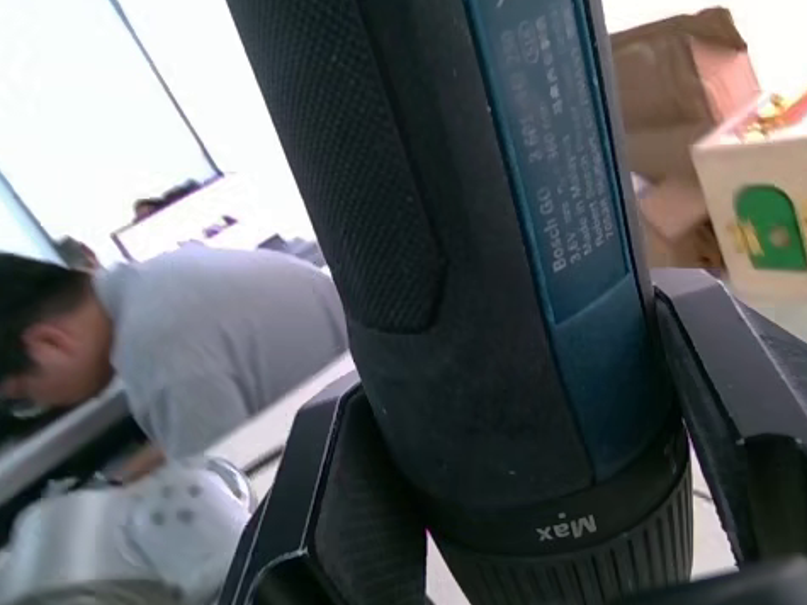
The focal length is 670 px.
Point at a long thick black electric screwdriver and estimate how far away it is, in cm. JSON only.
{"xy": [425, 36], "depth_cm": 5.4}
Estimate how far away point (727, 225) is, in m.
0.471
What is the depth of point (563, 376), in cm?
6.6
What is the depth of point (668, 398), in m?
0.076
